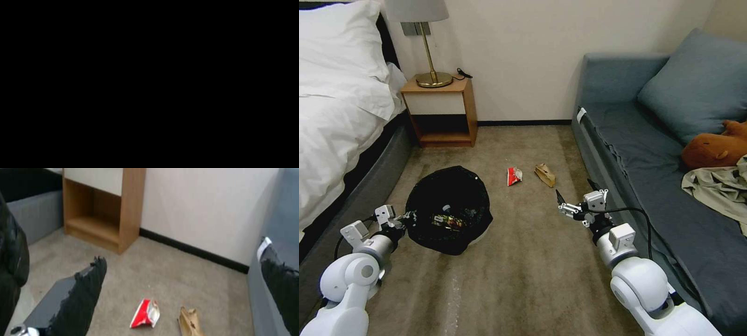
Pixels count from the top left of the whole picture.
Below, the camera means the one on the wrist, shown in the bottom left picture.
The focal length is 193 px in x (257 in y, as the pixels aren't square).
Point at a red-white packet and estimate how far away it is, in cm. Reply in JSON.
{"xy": [145, 314], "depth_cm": 82.6}
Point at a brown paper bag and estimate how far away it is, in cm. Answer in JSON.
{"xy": [192, 333], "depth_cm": 76.0}
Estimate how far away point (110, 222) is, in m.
1.359
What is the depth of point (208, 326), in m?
0.890
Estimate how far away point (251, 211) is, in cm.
124.1
